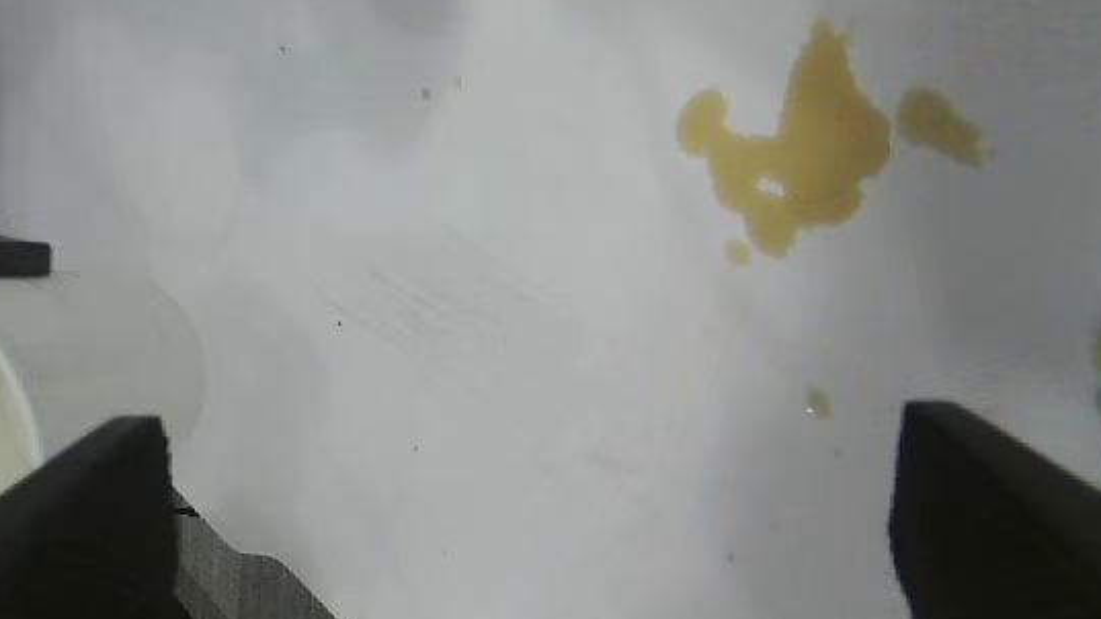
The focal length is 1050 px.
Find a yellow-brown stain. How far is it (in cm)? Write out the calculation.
Position in the image: (796, 179)
Edges: (717, 190), (867, 98)
Apparent span = sqrt((867 - 717)^2 + (190 - 98)^2) = 176 px
Actual span: about 5.3 cm
Distance from the camera = focal length * actual span / apparent span = 1050 * 5.3 / 176 = 31.6 cm
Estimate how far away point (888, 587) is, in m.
0.29
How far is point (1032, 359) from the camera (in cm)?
25.7
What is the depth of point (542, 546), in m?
0.39
